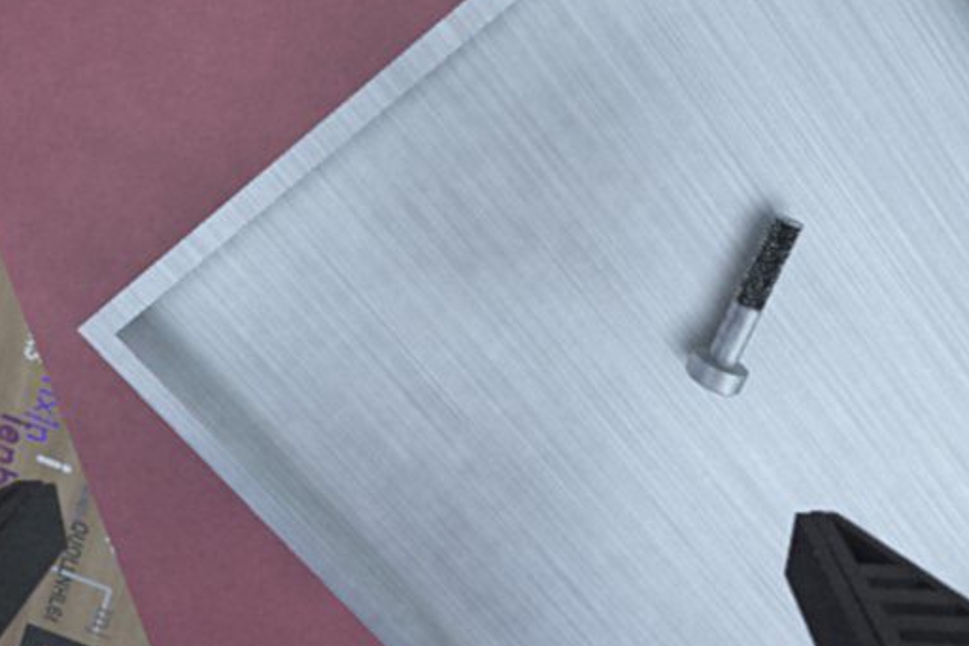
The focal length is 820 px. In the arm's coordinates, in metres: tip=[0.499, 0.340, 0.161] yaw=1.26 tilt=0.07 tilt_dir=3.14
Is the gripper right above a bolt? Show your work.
Bolt: at (745, 312)
Going straight down, the gripper lands at: (473, 265)
Error right in the image: about 0.069 m
Error up in the image: about -0.006 m
Image right, in the arm's axes = (cos(yaw), sin(yaw)) = (cos(1.26), sin(1.26)) = (0.306, 0.952)
Image up, in the arm's axes = (-sin(yaw), cos(yaw)) = (-0.952, 0.306)
Move = error right * image right + error up * image up = 0.069 * (0.306, 0.952) + (-0.006) * (-0.952, 0.306) = (0.027, 0.064) m
Target = tip + move = (0.499, 0.340) + (0.027, 0.064) = (0.526, 0.404) m
Distance to move = sqrt(0.027^2 + 0.064^2) = 0.069 m
Lined up (within 0.02 m)? 0.069 >= 0.02, so no
